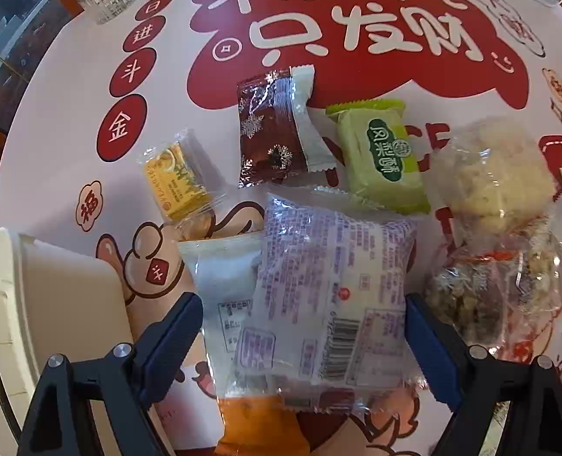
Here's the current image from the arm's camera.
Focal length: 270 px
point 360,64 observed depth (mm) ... 157
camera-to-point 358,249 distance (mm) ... 104
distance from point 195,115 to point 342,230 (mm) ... 129
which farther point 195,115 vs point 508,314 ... point 195,115
